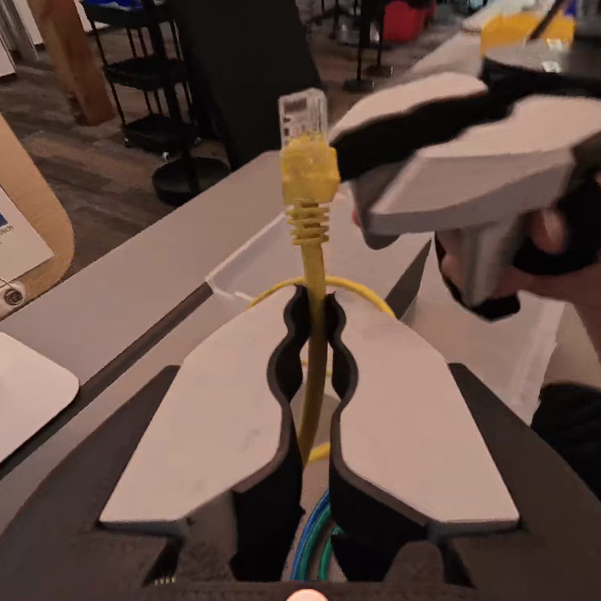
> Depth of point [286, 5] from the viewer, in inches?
About 42.1 inches from the camera.
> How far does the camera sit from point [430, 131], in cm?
15.2 centimetres.
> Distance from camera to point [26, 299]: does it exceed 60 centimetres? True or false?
false
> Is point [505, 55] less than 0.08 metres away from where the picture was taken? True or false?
false
